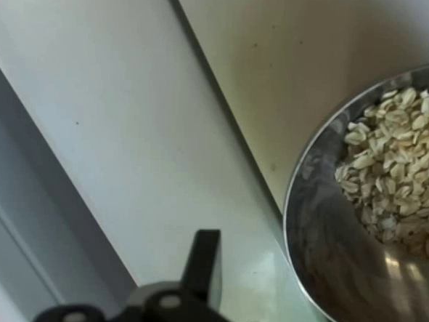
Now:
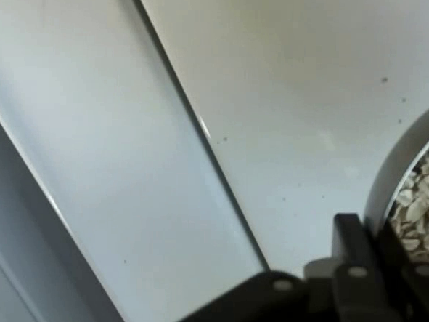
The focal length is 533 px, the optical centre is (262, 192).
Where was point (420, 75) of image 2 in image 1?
out of view
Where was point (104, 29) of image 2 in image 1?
out of view
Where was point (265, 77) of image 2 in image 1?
out of view
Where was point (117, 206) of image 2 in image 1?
[65, 55]
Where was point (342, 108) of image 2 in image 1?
out of view
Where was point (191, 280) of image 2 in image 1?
[153, 148]
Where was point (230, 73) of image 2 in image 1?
out of view
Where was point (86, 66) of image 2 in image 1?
out of view
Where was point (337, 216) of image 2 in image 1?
moved
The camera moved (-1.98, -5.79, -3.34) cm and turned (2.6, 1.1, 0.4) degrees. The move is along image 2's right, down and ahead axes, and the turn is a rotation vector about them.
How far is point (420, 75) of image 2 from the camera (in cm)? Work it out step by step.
Match in image 1: out of view, so can't triangulate
Depth: about 25.9 cm
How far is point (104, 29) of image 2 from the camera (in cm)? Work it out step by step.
Match in image 1: out of view, so can't triangulate
Depth: about 24.8 cm
